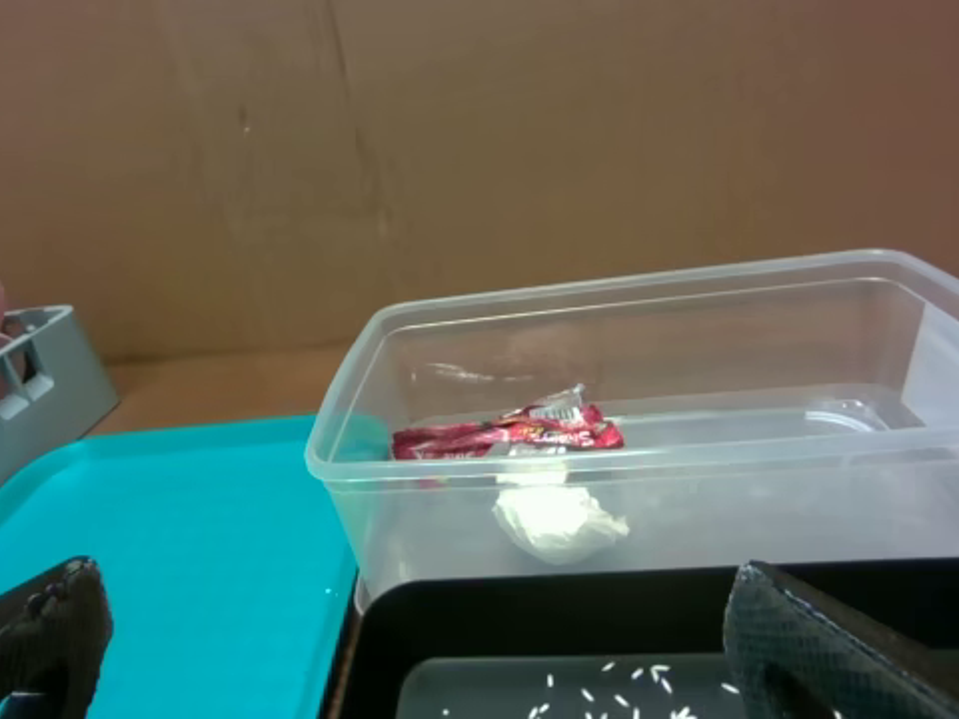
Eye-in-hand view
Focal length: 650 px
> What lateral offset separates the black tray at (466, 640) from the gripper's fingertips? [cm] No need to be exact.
That's 2 cm to the right.
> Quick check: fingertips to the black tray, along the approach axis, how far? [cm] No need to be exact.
Still 14 cm.
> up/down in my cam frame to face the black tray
Shift down.
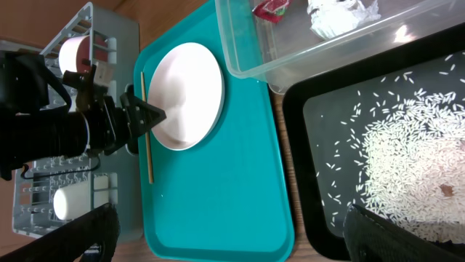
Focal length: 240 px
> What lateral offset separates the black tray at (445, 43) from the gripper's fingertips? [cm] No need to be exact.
That's 19 cm to the right.
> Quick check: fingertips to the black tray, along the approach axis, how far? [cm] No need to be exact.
Still 15 cm.
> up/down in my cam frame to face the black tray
Shift up.
